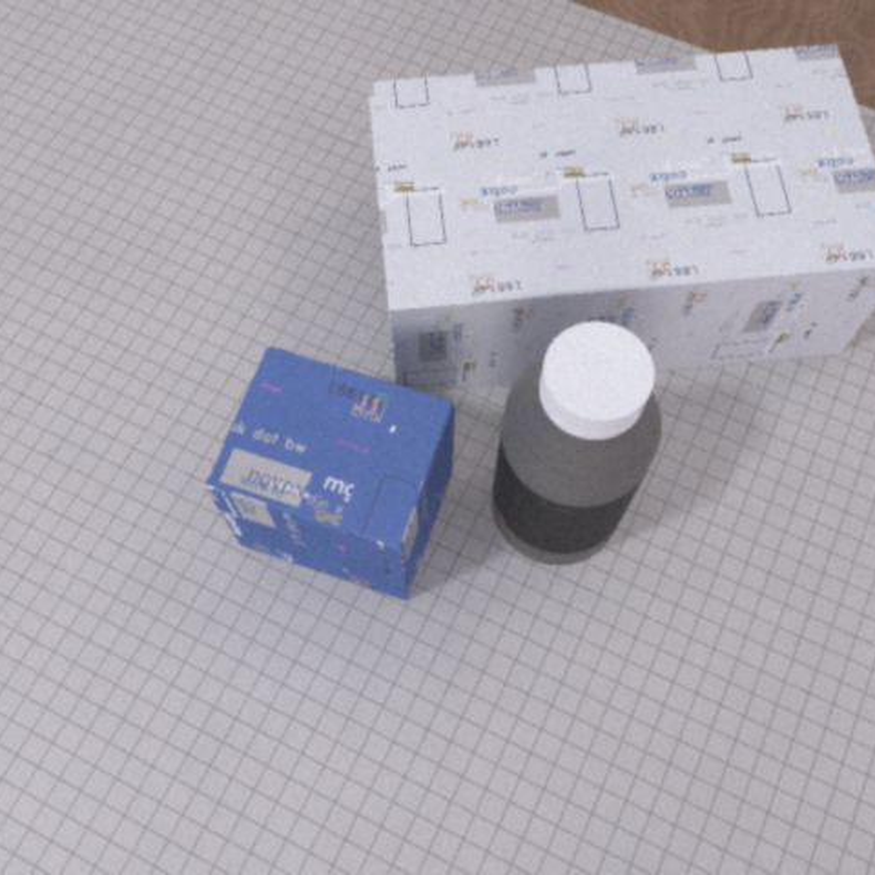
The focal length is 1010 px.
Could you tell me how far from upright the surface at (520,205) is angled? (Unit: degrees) 90
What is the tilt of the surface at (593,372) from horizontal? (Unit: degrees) 0
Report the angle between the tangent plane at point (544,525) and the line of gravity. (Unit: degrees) 0
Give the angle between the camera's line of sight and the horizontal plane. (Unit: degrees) 67
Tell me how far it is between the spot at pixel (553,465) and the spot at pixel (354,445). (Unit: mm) 64
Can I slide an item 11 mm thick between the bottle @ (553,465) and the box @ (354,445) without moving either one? Yes.
